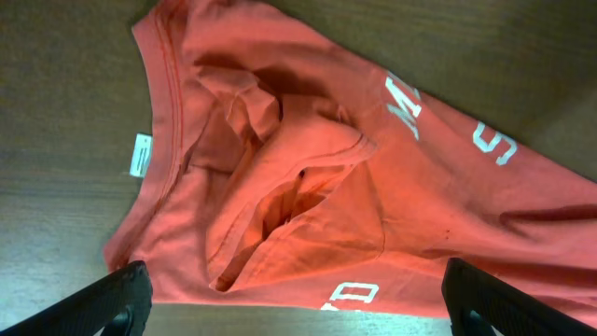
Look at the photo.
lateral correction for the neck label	4.9 inches to the left
